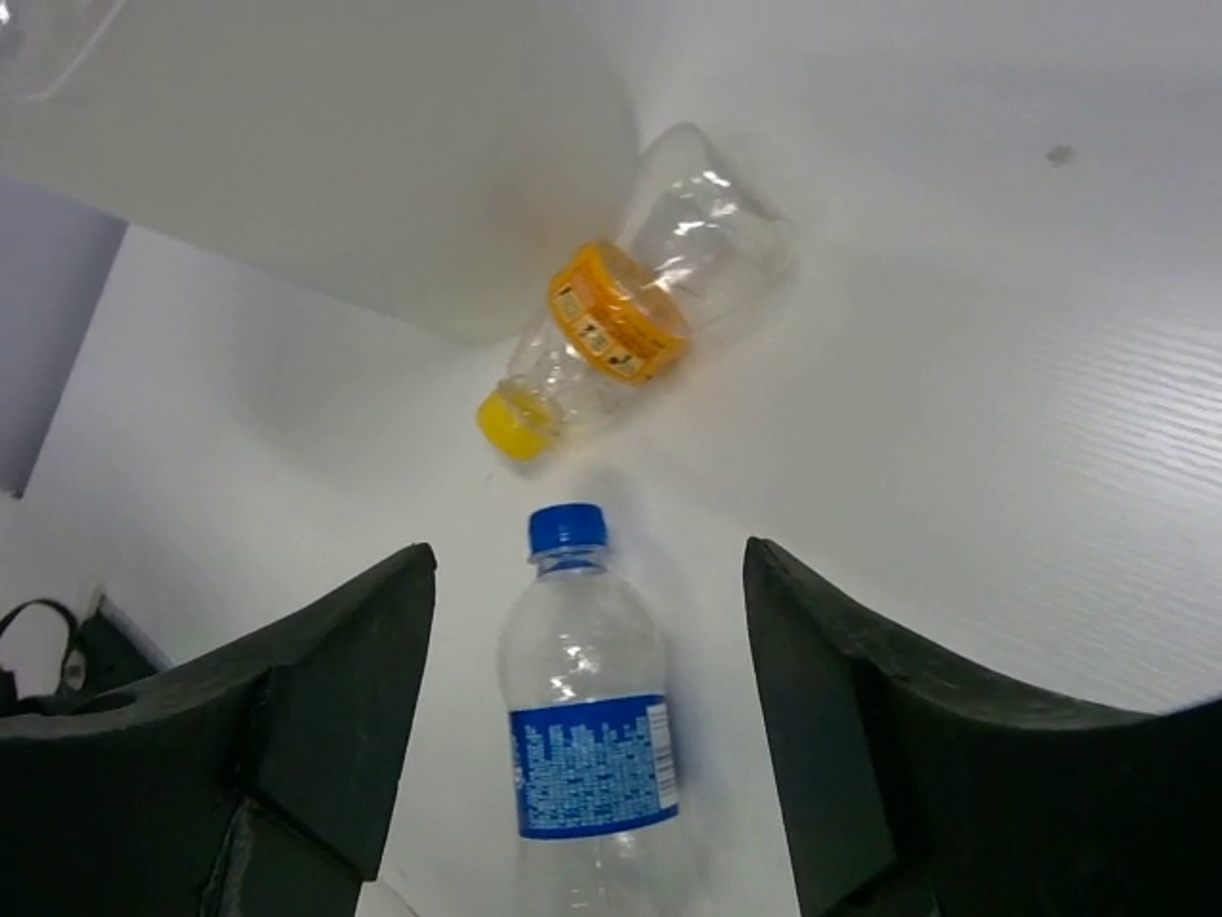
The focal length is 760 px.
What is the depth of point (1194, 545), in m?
0.217
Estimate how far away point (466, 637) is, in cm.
34.1
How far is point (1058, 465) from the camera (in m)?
0.239
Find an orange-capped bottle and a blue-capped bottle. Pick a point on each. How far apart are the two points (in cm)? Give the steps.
Orange-capped bottle: at (631, 308), depth ≈ 27.1 cm
Blue-capped bottle: at (583, 734), depth ≈ 24.2 cm
Offset in the image plane ≈ 14.4 cm
Depth offset = 27.1 - 24.2 = 2.9 cm
Distance = sqrt(offset in the image plane^2 + depth offset^2) = sqrt(14.4^2 + 2.9^2) = 14.7 cm
